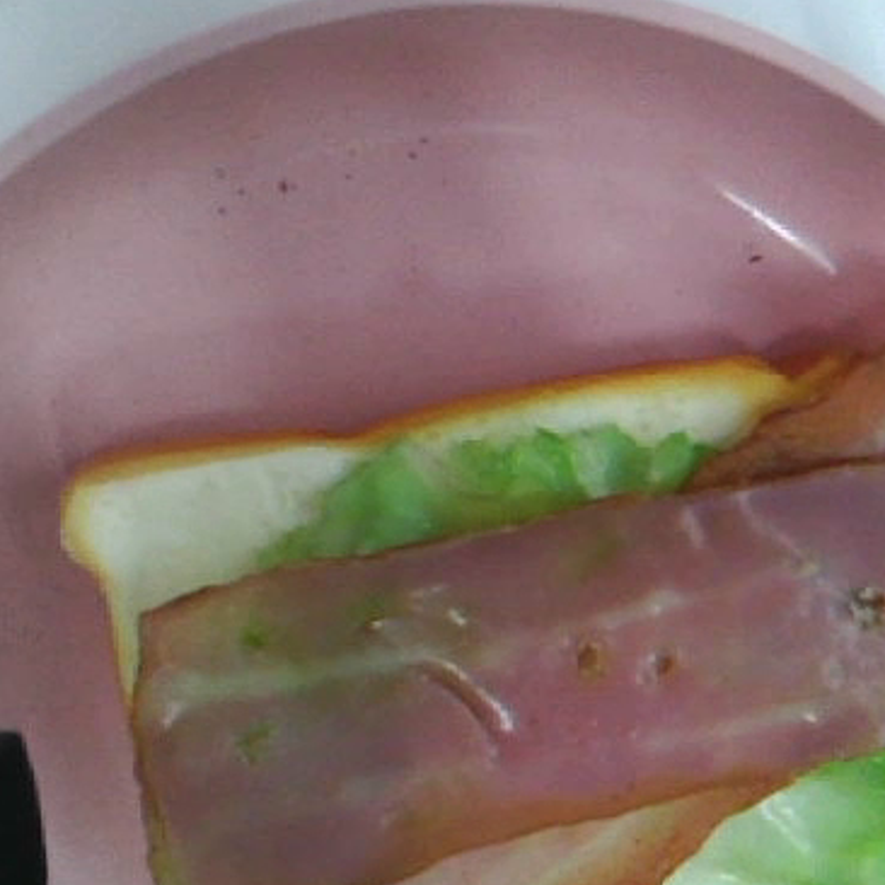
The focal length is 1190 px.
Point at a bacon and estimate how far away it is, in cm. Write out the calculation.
Position in the image: (351, 724)
Edge pixels: (540, 520), (606, 815)
Size in the image = √((606 - 540)² + (815 - 520)²) = 302 px
True size ≈ 4.3 cm
Distance = focal length × true size / size in the image = 1190 × 4.3 / 302 = 16.9 cm
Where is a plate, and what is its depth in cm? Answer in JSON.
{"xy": [356, 209], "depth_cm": 17.3}
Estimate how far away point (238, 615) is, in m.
0.154
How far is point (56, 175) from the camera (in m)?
0.146
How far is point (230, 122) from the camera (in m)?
0.156
